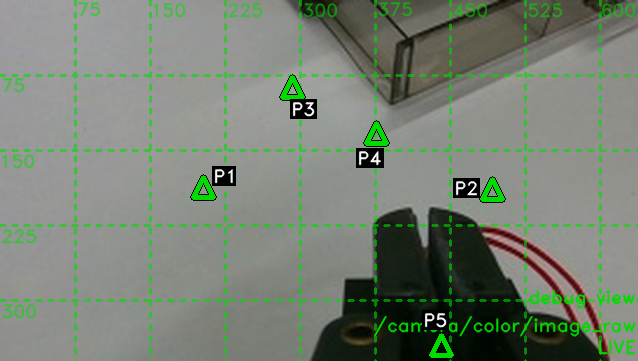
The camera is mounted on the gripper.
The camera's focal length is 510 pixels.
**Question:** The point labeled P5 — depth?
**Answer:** 8 cm

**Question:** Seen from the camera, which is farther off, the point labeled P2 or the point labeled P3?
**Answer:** The point labeled P3

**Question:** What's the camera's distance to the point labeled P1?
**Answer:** 18 cm

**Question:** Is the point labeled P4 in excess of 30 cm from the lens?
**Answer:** Nope

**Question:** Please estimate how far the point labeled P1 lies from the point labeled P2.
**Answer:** 10 cm

